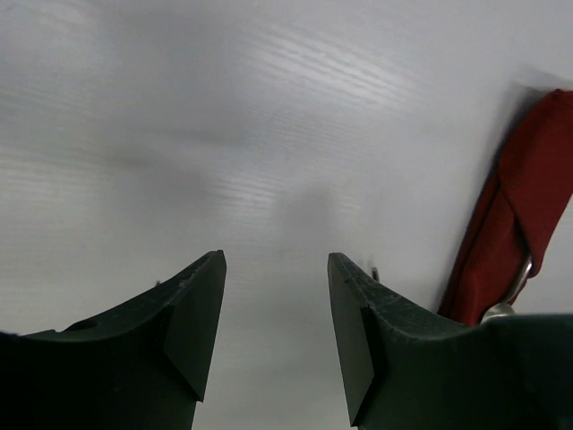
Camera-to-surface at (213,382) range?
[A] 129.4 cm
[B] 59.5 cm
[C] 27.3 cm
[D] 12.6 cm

C

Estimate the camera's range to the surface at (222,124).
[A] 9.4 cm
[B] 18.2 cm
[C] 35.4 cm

B

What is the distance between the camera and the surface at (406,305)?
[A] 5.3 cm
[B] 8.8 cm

B

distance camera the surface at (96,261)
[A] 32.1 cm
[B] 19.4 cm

B

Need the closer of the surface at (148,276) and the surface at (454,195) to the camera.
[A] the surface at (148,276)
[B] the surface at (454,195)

A

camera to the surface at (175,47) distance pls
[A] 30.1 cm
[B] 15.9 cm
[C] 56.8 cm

B

